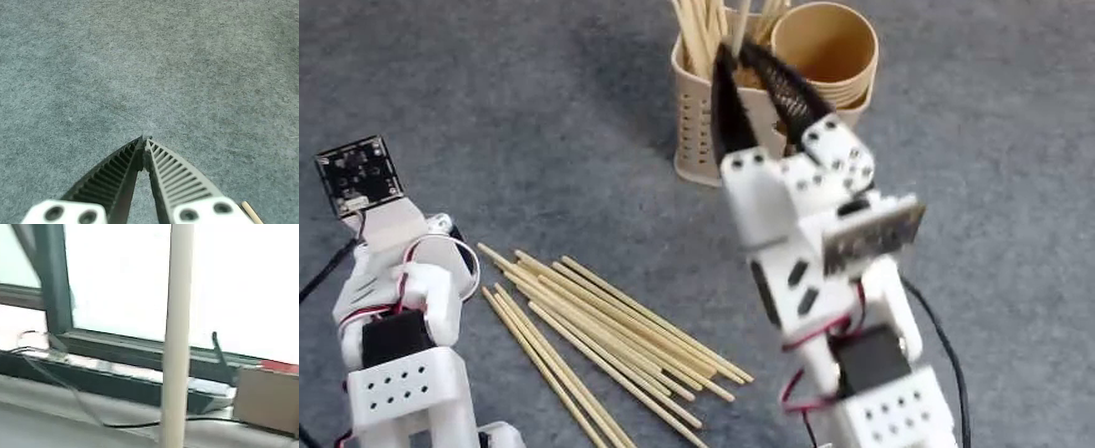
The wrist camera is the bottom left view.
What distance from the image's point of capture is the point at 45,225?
0.882 m

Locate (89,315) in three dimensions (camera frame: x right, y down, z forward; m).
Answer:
(-0.114, -0.038, 0.955)

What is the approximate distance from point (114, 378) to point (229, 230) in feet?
1.341

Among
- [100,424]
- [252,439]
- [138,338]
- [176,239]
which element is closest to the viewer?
[176,239]

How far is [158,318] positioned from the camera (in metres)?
0.885

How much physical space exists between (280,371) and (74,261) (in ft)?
2.042

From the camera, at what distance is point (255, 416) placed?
0.403 metres

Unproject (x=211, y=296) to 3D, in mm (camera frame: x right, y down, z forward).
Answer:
(104, -67, 814)

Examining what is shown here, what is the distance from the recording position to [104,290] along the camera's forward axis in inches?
36.56

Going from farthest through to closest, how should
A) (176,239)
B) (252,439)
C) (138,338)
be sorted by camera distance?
(138,338) > (252,439) > (176,239)

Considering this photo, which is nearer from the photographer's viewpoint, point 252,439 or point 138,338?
point 252,439

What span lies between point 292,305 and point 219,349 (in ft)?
0.446

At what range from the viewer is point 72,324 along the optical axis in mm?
974

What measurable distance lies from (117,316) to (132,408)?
0.493 m

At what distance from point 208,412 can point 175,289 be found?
0.340 meters

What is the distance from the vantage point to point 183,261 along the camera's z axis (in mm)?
107

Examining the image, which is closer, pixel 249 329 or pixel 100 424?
pixel 100 424

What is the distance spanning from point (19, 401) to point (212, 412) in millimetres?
209

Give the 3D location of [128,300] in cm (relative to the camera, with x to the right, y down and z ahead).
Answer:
(-3.9, -6.4, 91.1)

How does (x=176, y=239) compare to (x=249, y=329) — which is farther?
(x=249, y=329)

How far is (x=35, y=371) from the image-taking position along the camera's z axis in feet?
1.623

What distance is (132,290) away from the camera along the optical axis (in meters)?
0.900

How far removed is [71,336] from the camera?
947 millimetres
